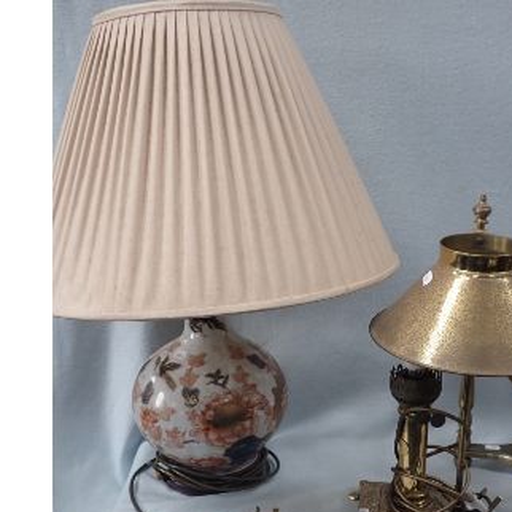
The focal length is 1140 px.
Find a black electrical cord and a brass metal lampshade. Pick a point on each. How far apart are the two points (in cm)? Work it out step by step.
Black electrical cord: at (202, 484), depth ≈ 161.4 cm
Brass metal lampshade: at (477, 314), depth ≈ 134.7 cm
Offset across the image ≈ 43.7 cm
Depth offset = 161.4 − 134.7 = 26.7 cm
Straight-line distance = √(offset across the image² + depth offset²) = √(43.7² + 26.7²) = 51.2 cm
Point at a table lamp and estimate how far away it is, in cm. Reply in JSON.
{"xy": [463, 345], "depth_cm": 133.0}
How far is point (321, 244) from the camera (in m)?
1.278
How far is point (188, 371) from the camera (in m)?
1.549
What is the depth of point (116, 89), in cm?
126.1
